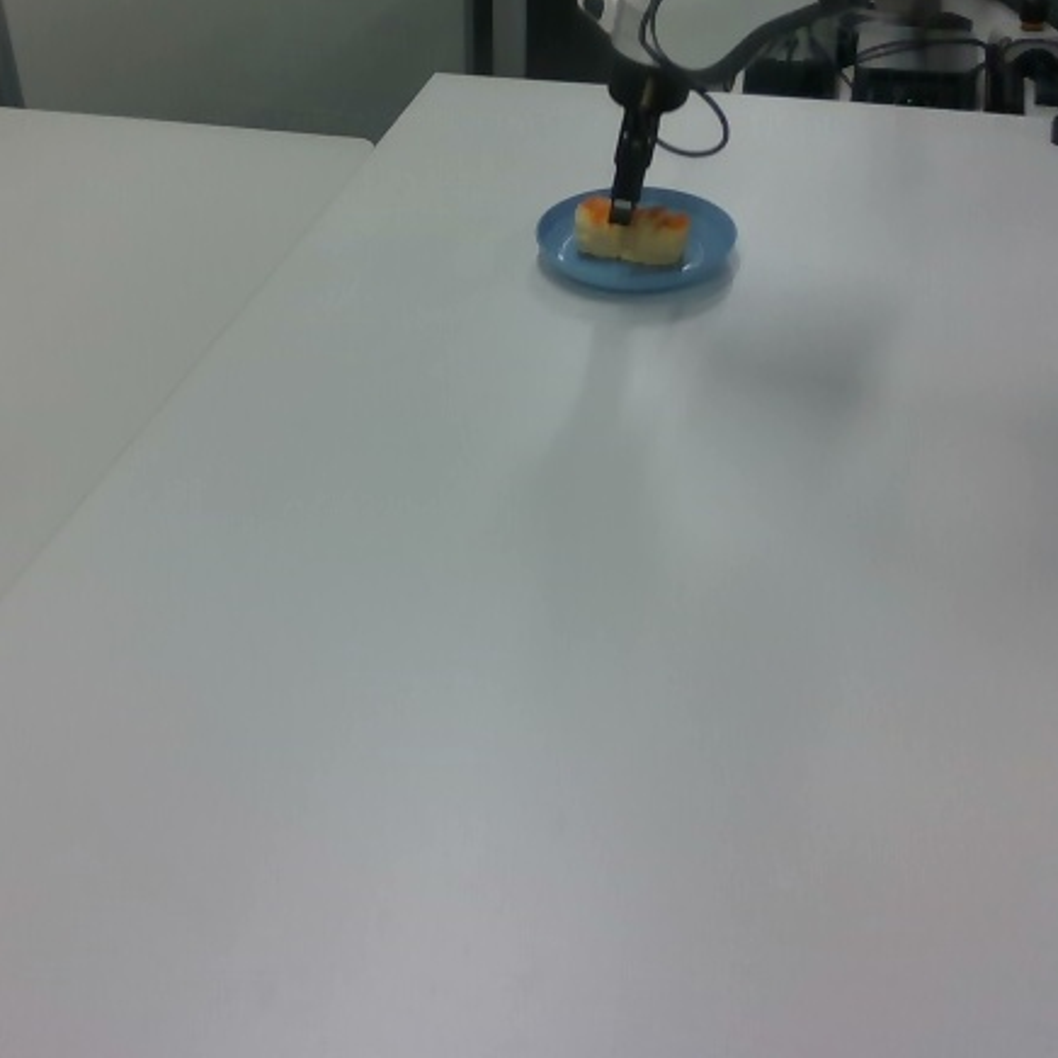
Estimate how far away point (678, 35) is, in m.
1.155
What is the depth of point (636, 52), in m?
1.300
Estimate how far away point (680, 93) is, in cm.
133.9
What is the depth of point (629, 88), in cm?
133.6
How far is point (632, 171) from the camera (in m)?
1.355
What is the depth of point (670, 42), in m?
1.164
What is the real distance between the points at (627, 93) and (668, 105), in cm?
3.9
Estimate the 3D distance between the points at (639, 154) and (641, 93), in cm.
5.5
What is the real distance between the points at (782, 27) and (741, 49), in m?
0.038
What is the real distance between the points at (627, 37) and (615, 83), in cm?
5.6
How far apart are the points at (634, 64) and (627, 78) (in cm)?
1.4
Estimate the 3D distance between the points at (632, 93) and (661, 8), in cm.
18.0
